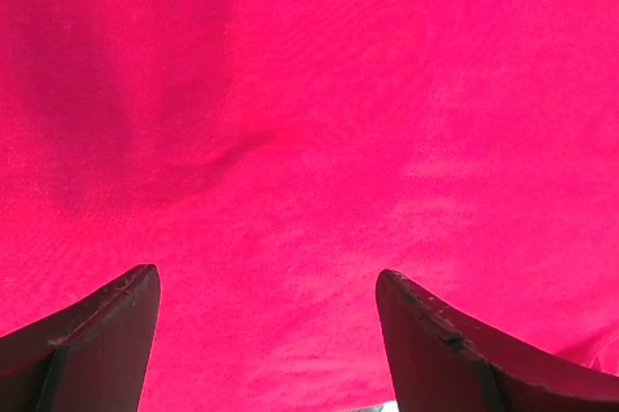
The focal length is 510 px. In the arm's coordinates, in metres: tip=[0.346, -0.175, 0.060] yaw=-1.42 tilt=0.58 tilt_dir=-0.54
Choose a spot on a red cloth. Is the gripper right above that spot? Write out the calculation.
Red cloth: at (272, 94)
Where the gripper would land: (221, 221)
Gap right in the image ≈ 0.019 m
Gap up in the image ≈ 0.046 m
Image right, in the arm's axes = (cos(yaw), sin(yaw)) = (cos(-1.42), sin(-1.42)) = (0.150, -0.989)
Image up, in the arm's axes = (-sin(yaw), cos(yaw)) = (0.989, 0.150)
Move = gap right × image right + gap up × image up = 0.019 × (0.150, -0.989) + 0.046 × (0.989, 0.150) = (0.048, -0.012) m
New position = tip + move = (0.346, -0.175) + (0.048, -0.012) = (0.394, -0.187) m
Distance to move = √(0.048² + (-0.012)²) = 0.049 m
Lined up (within 0.02 m)? 0.049 ≥ 0.02, so no
